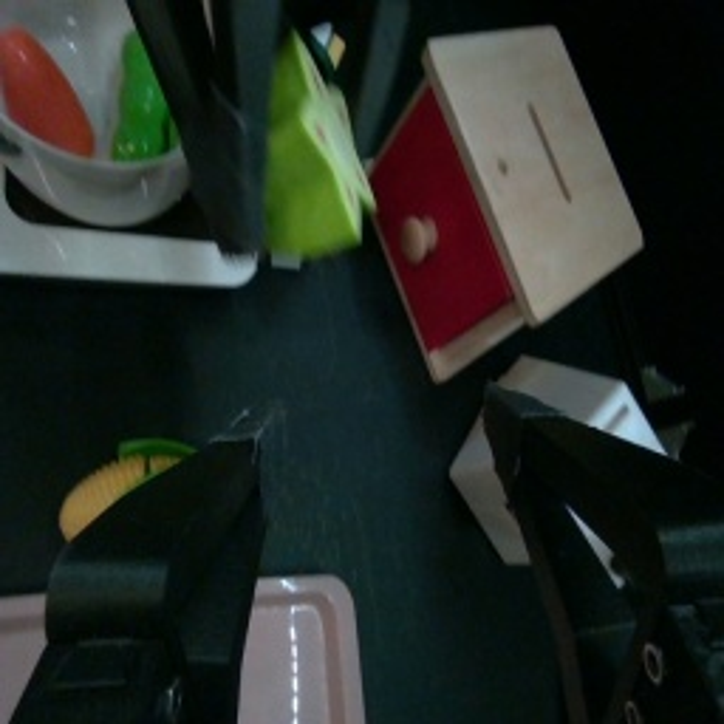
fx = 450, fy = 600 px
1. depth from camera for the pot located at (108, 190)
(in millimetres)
238 mm
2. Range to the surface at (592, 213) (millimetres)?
328 mm
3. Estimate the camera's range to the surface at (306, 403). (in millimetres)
313 mm
